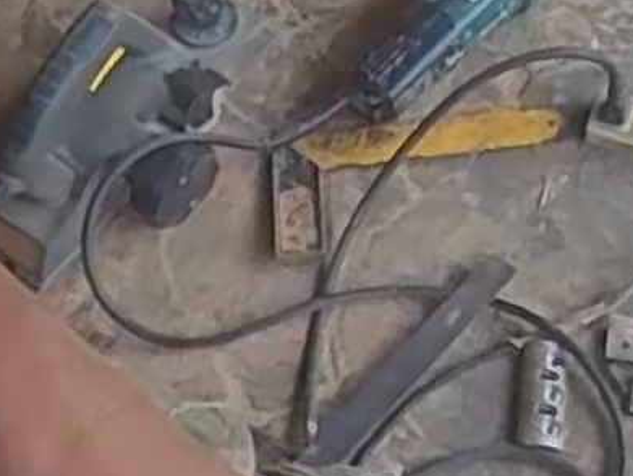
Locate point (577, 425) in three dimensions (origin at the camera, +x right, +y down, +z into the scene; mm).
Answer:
(192, 137, 856)

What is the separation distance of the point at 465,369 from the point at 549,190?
0.171 m

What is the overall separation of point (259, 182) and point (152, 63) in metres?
0.134

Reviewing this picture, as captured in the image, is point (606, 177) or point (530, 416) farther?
point (606, 177)

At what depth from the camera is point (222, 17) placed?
99.0cm

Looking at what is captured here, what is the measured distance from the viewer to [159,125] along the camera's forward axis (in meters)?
0.931

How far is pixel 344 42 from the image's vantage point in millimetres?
1028

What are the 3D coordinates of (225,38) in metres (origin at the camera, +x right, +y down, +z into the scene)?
(-0.076, -0.169, 0.981)

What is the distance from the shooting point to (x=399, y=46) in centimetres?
96.8

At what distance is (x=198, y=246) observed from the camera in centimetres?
96.3

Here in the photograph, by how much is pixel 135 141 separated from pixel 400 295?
0.793ft

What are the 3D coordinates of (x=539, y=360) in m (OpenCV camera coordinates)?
(0.167, 0.091, 0.867)

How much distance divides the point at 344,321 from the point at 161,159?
191 mm

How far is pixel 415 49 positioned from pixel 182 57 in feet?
0.630

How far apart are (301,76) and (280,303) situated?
8.52 inches

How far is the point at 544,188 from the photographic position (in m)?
0.948

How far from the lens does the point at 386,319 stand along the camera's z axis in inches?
36.11

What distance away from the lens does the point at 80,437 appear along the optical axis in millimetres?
266

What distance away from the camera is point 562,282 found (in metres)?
0.907
